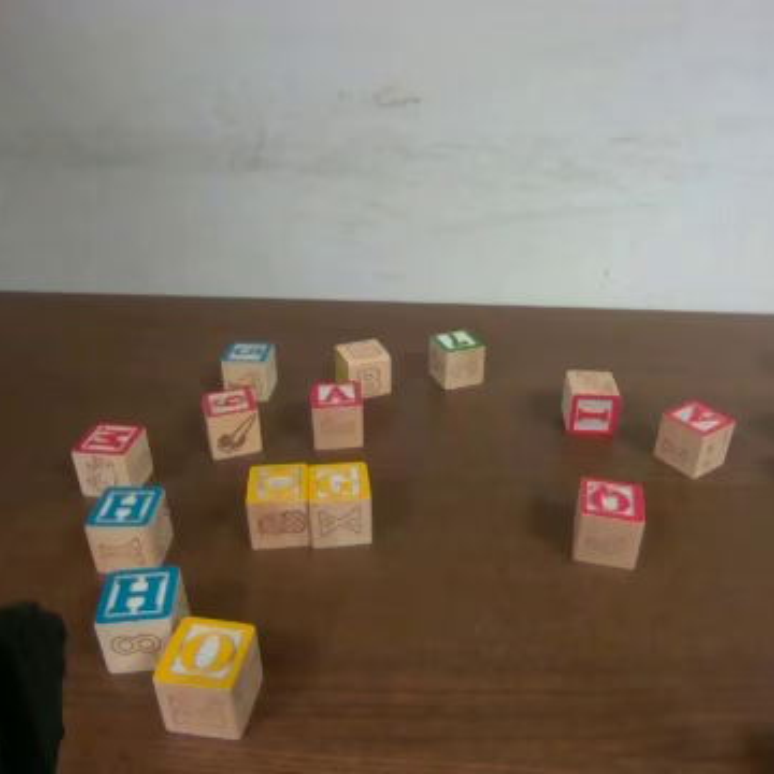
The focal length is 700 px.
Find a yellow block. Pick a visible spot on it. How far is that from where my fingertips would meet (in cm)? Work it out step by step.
Where the fingertips would meet: at (399, 635), depth ~ 9.5 cm
Yellow block: at (207, 648), depth ~ 26.2 cm
Ahead = object depth - fingertip depth = 26.2 - 9.5 = 16.7 cm
Right of the fingertips ~ -7.4 cm
Down from the fingertips ~ 6.4 cm
Total distance = sqrt(ahead**2 + right**2 + down**2) = sqrt(16.7**2 + (-7.4)**2 + 6.4**2) = 19.4 cm
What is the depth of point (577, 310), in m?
0.637
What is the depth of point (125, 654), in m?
0.281
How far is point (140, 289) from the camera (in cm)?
66.5
